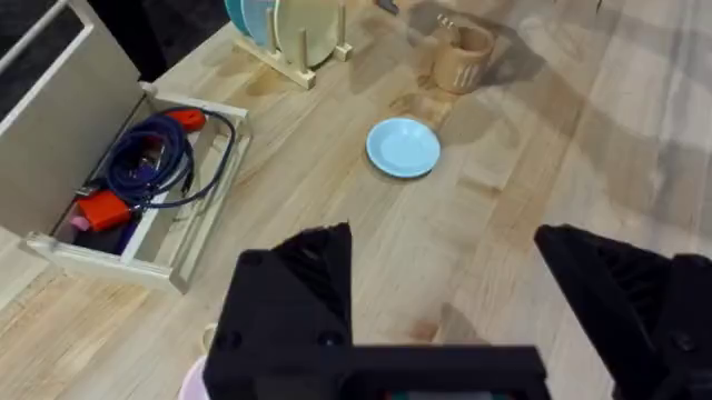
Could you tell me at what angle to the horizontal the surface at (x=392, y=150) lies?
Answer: 2 deg.
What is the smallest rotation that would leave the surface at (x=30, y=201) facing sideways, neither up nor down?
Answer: 10 deg.
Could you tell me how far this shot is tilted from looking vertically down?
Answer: 31 deg.
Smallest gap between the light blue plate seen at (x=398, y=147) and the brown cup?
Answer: 74 mm.
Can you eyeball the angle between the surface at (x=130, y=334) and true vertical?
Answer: 90 deg.
